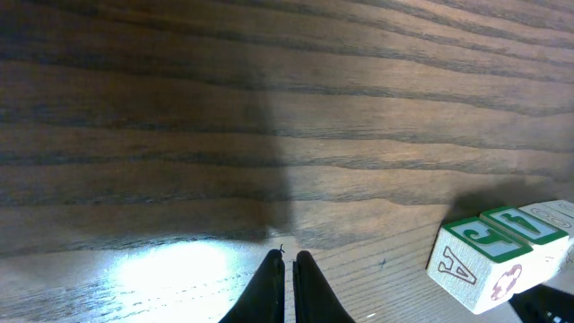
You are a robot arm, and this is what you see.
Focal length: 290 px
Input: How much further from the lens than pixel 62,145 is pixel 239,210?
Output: approximately 27 millimeters
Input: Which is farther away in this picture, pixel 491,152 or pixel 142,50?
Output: pixel 491,152
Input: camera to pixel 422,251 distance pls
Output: approximately 149 millimeters
